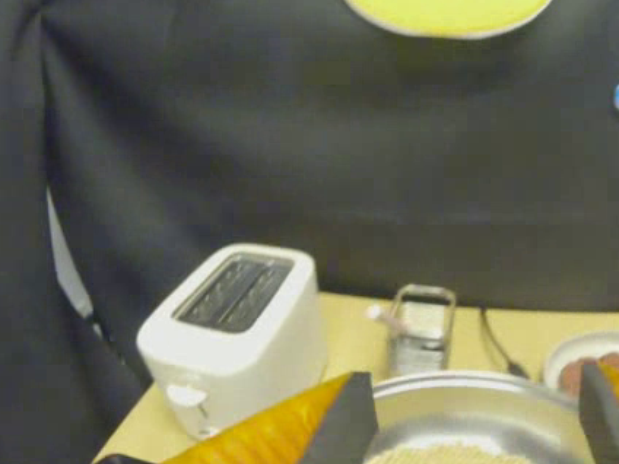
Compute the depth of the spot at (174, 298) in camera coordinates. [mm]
approx. 465 mm
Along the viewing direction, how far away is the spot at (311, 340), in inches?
approx. 20.8 in
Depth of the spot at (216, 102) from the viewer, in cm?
approx. 63.5 cm
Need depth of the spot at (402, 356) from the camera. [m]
approx. 0.530 m
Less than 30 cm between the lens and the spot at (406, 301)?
nope
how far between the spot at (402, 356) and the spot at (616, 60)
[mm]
approx. 491 mm
